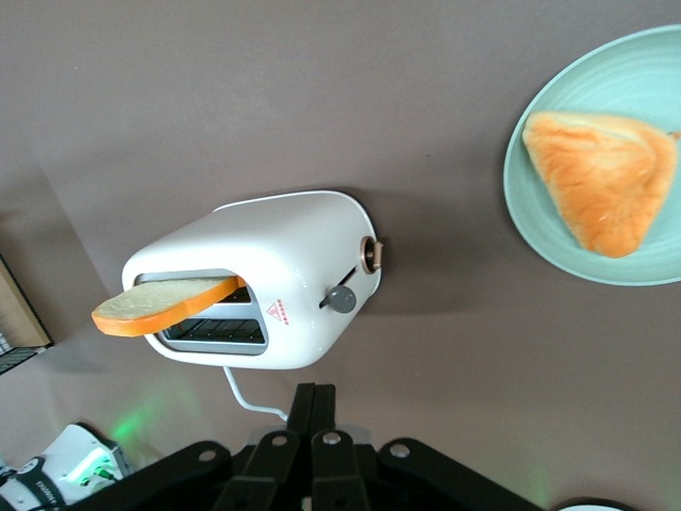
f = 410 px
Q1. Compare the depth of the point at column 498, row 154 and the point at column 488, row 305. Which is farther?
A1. point at column 488, row 305

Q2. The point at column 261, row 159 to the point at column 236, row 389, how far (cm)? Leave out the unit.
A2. 28.4

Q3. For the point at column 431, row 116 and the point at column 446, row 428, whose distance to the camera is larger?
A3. point at column 446, row 428

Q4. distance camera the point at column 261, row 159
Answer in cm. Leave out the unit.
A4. 47.7

